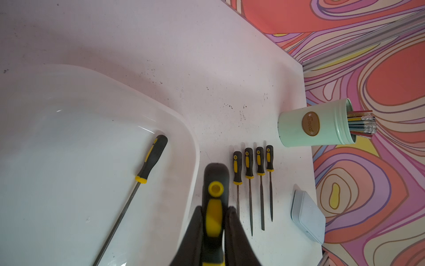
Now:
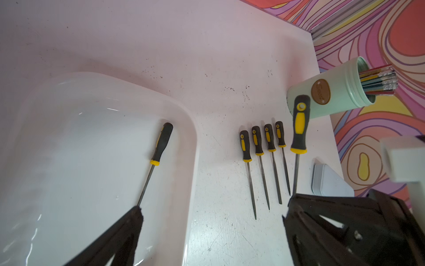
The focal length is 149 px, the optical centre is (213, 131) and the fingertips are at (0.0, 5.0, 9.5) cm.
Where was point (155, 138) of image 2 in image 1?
[146, 150]
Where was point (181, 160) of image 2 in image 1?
[172, 179]
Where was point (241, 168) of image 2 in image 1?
[230, 190]
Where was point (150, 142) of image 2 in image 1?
[138, 154]
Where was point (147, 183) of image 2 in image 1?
[129, 204]
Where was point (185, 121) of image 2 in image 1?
[183, 136]
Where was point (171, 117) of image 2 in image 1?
[167, 129]
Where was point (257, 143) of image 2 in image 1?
[249, 166]
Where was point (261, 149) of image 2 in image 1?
[252, 172]
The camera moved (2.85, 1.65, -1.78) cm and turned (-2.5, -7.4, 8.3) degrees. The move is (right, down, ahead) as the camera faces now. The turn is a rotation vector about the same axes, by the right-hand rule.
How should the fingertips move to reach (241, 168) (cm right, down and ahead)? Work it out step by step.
Same point in image 1: (230, 190)
Lens distortion: small
With the camera's turn undone = (230, 190) rotated by (2.5, 7.4, -8.3) degrees = (257, 180)
Shift in x = 257 - 241 = 16 px
Pixels from centre = 257 - 213 = 44 px
Depth = (focal length * move right - pixels from centre * move ahead) / shift = (149 * 2.85 - 44 * (-1.78)) / 16 = (424.65 - (-78.32)) / 16 = 502.97 / 16 = 31.4 cm
Right of the camera ~ 6.0 cm
Down from the camera ~ 7.4 cm
Offset = (right, down, depth) - fingertips = (6.0, 7.4, 31.4) - (0.0, 5.0, 9.5) = (6.0, 2.4, 21.9) cm
Between the fingers? no
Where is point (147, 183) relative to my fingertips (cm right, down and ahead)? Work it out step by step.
Same point in image 1: (129, 204)
Lens distortion: small
With the camera's turn undone = (129, 204) rotated by (2.5, 7.4, -8.3) degrees = (164, 201)
Shift in y = 201 - 183 = 18 px
Pixels from centre = 201 - 131 = 70 px
Depth = (focal length * move down - pixels from centre * move ahead) / shift = (149 * 1.65 - 70 * (-1.78)) / 18 = (245.85 - (-124.6)) / 18 = 370.45 / 18 = 20.6 cm
Right of the camera ~ -9.1 cm
Down from the camera ~ 6.8 cm
Offset = (right, down, depth) - fingertips = (-9.1, 6.8, 20.6) - (0.0, 5.0, 9.5) = (-9.1, 1.8, 11.1) cm
Between the fingers? no
